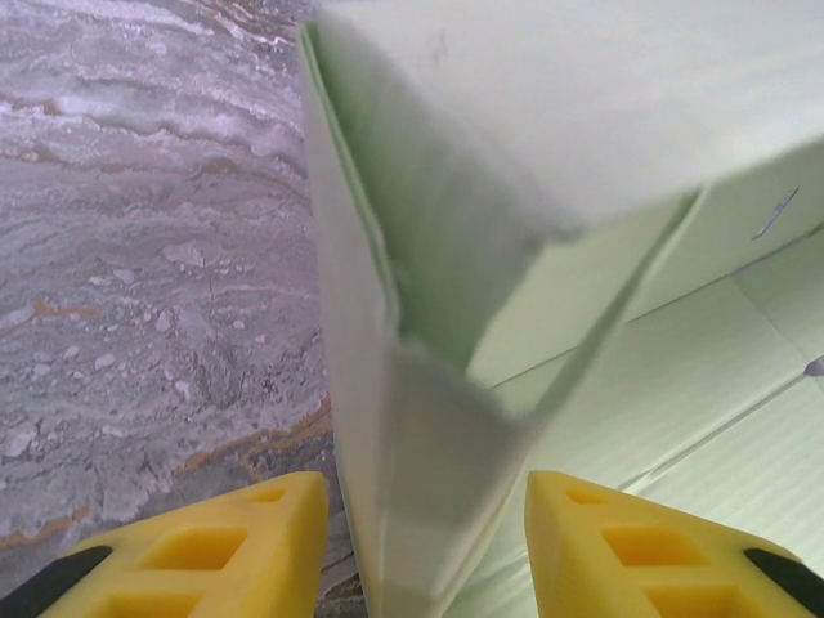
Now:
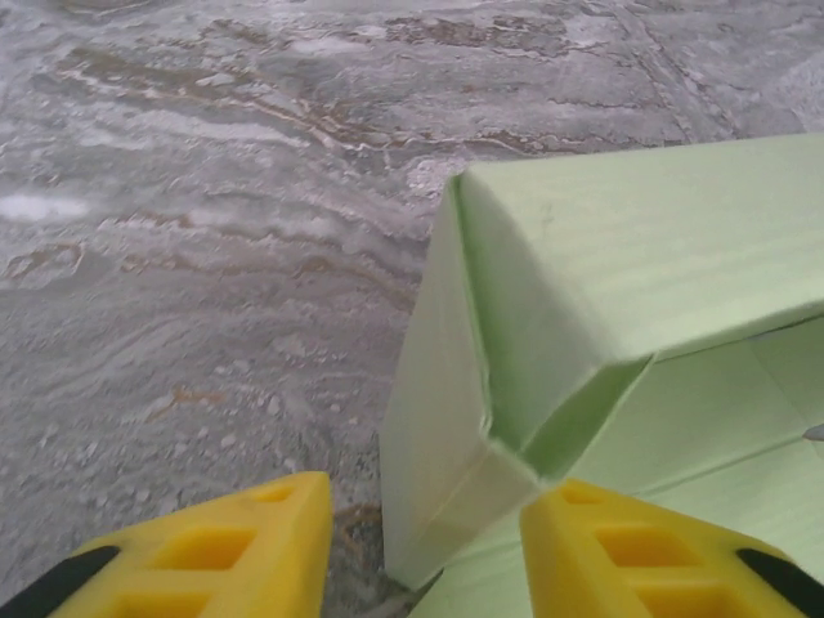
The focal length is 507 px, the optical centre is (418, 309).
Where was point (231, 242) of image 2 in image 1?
[112, 136]
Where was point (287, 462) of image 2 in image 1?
[179, 385]
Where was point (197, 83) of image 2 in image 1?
out of view
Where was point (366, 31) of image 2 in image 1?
out of view
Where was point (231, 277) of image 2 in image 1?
[112, 175]
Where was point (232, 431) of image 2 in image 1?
[110, 350]
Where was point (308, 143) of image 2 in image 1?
[212, 31]
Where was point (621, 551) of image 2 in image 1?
on the gripper
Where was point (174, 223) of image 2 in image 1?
[37, 109]
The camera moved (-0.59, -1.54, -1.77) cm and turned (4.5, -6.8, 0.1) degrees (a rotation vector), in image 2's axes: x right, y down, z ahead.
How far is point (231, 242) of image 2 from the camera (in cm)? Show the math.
Same point in image 1: (112, 136)
Lens distortion: small
Corrected for the turn = (112, 136) rotated by (-4.5, 6.8, -0.1) degrees = (194, 189)
Shift in y = 189 - 242 = -53 px
Pixels from centre = 189 - 309 = -120 px
Depth = (focal length * move down - pixels from centre * move ahead) / shift = (507 * (-1.54) - (-120) * (-1.77)) / (-53) = (-780.78 - 212.4) / (-53) = -993.18 / (-53) = 18.7 cm
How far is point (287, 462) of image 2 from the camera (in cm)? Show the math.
Same point in image 1: (179, 385)
Lens distortion: small
Corrected for the turn = (179, 385) rotated by (-4.5, 6.8, -0.1) degrees = (246, 422)
Shift in x = 246 - 287 = -41 px
Pixels from centre = 246 - 418 = -172 px
Depth = (focal length * move right - pixels from centre * move ahead) / shift = (507 * (-0.59) - (-172) * (-1.77)) / (-41) = (-299.13 - 304.44) / (-41) = -603.57 / (-41) = 14.7 cm
